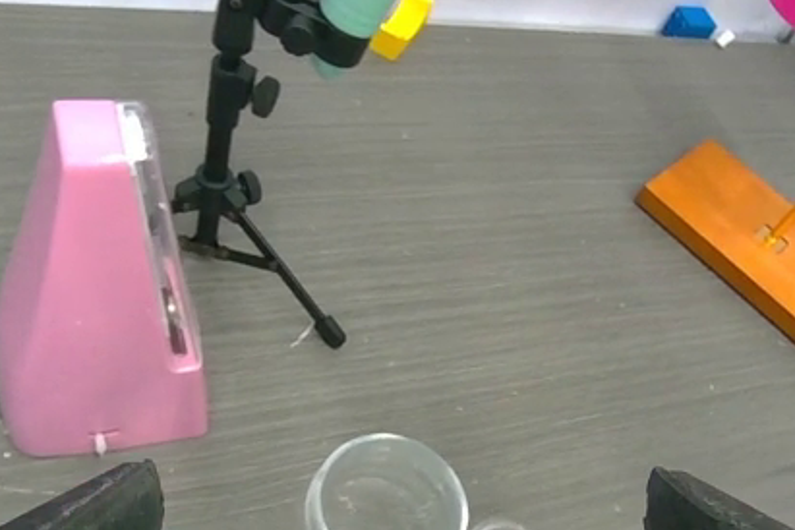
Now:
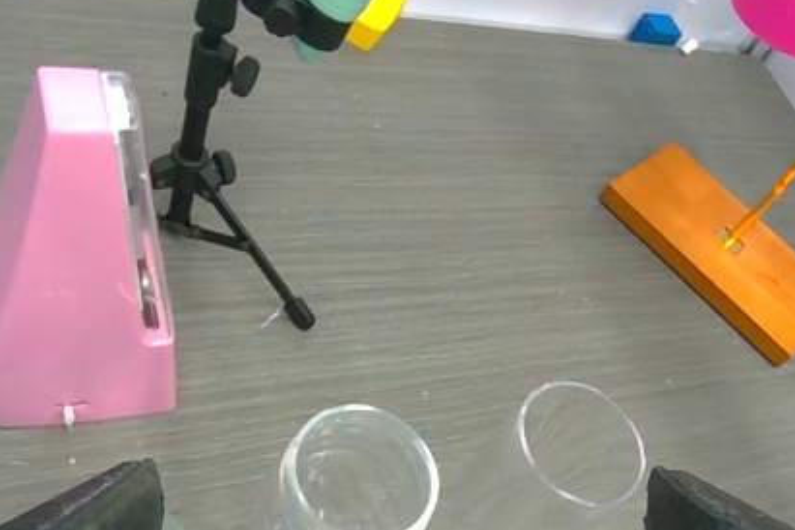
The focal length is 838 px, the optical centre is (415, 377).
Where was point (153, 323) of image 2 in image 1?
[181, 349]
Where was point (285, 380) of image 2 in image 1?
[317, 399]
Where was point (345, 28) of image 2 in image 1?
[364, 42]
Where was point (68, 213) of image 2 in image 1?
[89, 245]
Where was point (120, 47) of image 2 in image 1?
[146, 69]
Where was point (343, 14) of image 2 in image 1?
[360, 30]
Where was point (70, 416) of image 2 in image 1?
[102, 444]
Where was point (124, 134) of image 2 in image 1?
[141, 165]
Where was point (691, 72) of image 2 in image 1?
[727, 65]
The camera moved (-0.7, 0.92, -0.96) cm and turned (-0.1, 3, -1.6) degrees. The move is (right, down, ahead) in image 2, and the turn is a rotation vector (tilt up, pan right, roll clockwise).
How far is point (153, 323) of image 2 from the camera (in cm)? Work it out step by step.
In image 1: (181, 349)
Lens distortion: small
Without the rotation = (181, 349) rotated by (0.1, -3, 1.6) degrees = (134, 340)
Parallax in x = 134 − 153 = -19 px
Pixels from centre = 134 − 415 = -281 px
Depth = (focal length × move right − pixels from centre × move ahead) ÷ parallax = (838 × (-0.7) − (-281) × (-0.96)) ÷ (-19) = (-586.6 − 269.76) ÷ (-19) = -856.36 ÷ (-19) = 45.1 cm
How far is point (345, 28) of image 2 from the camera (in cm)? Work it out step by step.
In image 1: (364, 42)
Lens distortion: small
Without the rotation = (364, 42) rotated by (0.1, -3, 1.6) degrees = (329, 37)
Parallax in x = 329 − 345 = -16 px
Pixels from centre = 329 − 415 = -86 px
Depth = (focal length × move right − pixels from centre × move ahead) ÷ parallax = (838 × (-0.7) − (-86) × (-0.96)) ÷ (-16) = (-586.6 − 82.56) ÷ (-16) = -669.16 ÷ (-16) = 41.8 cm
